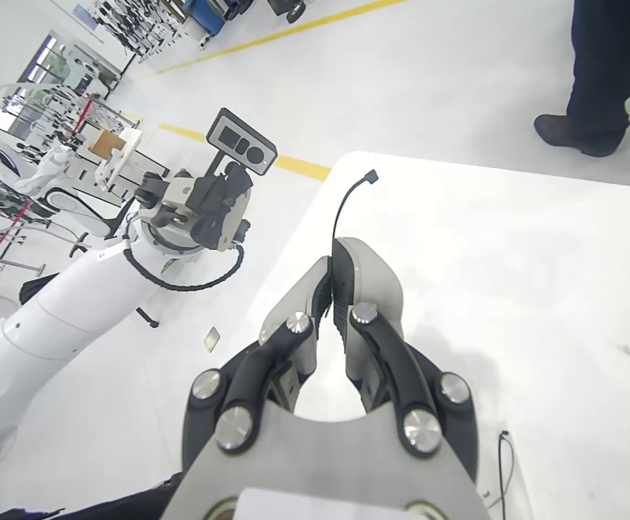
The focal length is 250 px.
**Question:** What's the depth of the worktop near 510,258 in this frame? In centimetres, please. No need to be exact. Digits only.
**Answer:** 31

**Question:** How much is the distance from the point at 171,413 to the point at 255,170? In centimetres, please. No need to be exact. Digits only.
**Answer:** 191

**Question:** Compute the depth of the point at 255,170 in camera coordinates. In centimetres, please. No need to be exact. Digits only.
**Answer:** 28

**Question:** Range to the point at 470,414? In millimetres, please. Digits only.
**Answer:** 61

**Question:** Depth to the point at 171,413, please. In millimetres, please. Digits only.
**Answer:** 1633

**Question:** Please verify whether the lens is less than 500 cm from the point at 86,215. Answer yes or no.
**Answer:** Yes

